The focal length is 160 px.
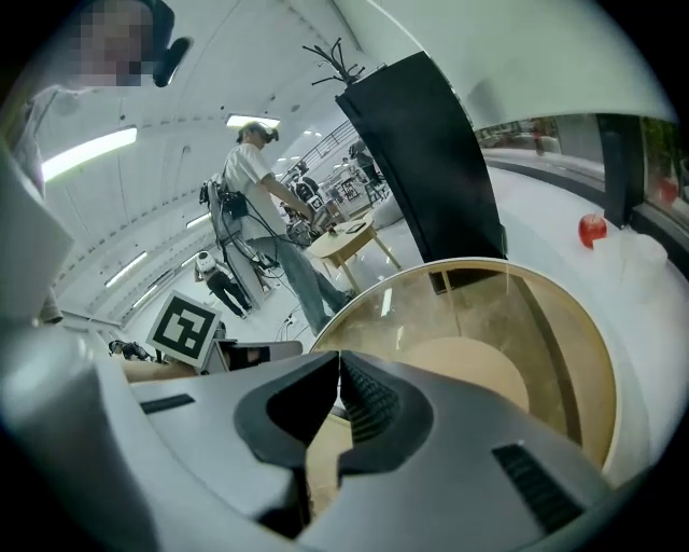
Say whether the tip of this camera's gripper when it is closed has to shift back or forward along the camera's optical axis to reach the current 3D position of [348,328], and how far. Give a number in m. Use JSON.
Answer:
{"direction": "forward", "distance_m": 0.390}

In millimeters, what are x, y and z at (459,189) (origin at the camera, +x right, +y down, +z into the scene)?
(450, -340, 511)

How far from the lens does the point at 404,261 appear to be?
130.8 centimetres

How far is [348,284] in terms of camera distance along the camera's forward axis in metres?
1.610

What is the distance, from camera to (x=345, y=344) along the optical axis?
48.7 centimetres

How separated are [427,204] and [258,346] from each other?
0.717m

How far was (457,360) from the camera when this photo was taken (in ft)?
1.310

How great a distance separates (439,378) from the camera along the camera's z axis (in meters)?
0.062

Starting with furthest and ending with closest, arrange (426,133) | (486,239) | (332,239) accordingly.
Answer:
(332,239) > (486,239) > (426,133)

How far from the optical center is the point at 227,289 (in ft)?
9.474

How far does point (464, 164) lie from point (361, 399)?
2.466ft

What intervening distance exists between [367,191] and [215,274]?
3.188m

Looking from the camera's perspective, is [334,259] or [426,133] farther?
[334,259]

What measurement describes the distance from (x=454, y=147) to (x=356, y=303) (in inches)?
25.97

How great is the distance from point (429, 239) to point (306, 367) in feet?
2.472

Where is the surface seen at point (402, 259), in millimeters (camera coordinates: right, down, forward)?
(506, -149, 1354)

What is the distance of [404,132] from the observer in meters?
0.453

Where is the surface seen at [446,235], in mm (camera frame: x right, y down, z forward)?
(454, -181, 640)

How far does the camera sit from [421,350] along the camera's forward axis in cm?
49.4

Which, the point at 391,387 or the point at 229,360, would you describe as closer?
the point at 391,387

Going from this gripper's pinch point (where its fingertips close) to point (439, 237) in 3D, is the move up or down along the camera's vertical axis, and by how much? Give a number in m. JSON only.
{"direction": "up", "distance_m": 0.226}

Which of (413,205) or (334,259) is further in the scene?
(334,259)

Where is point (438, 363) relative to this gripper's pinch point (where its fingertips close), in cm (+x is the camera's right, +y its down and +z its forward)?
(30.2, 21.7, 32.1)

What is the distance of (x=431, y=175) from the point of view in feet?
1.701

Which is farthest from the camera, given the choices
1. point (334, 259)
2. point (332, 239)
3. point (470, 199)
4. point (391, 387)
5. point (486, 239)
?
point (332, 239)

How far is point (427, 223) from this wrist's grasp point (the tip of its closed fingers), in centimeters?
70.5

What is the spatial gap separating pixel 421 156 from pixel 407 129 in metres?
0.111
